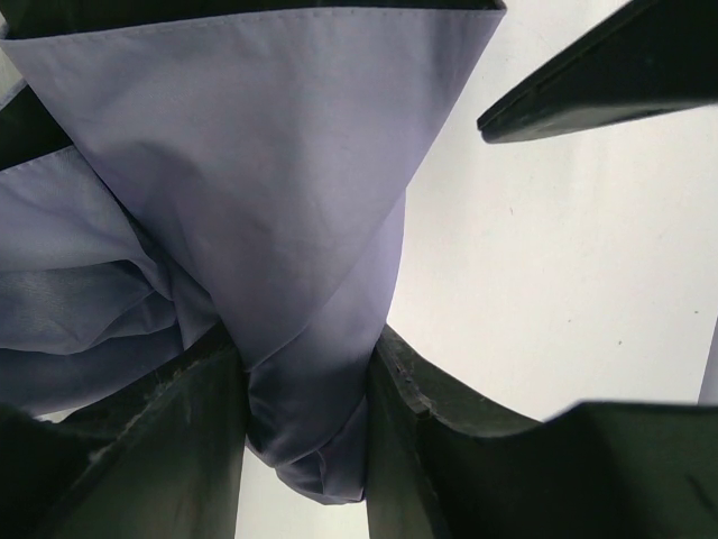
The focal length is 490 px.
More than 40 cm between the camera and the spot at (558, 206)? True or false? false
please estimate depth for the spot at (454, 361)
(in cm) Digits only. 26.4
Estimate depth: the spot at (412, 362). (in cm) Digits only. 10.7
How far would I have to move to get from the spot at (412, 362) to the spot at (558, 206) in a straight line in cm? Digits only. 21.9
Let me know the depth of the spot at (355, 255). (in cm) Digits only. 10.5
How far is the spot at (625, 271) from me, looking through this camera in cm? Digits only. 37.4
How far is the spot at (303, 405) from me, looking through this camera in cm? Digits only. 11.6
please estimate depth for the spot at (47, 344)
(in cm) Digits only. 11.8
